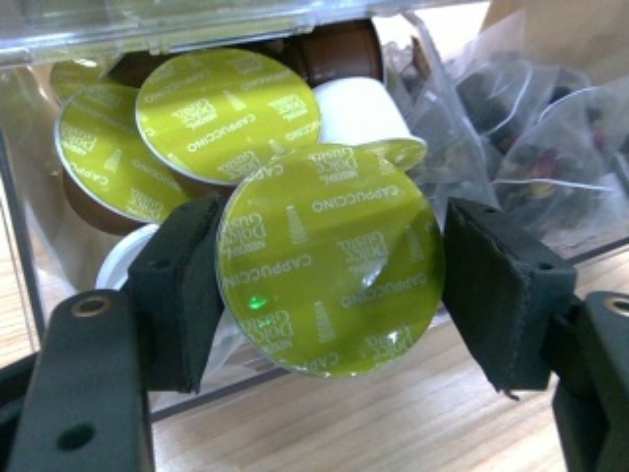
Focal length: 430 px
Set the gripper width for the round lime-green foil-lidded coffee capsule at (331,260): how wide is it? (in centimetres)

4.8

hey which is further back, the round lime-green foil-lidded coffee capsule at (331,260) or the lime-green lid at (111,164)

lime-green lid

